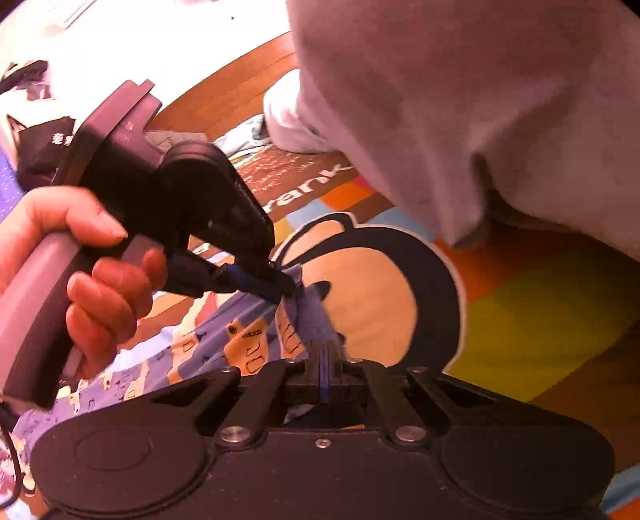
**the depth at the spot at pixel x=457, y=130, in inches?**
roughly 4.1 inches

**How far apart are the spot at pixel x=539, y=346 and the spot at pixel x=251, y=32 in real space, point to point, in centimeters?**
roughly 203.9 centimeters

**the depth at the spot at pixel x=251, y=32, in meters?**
roughly 1.341 meters

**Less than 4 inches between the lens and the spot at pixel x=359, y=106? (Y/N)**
N

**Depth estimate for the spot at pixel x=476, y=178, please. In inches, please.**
roughly 4.3 inches

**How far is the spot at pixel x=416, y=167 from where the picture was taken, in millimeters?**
roughly 149 millimeters

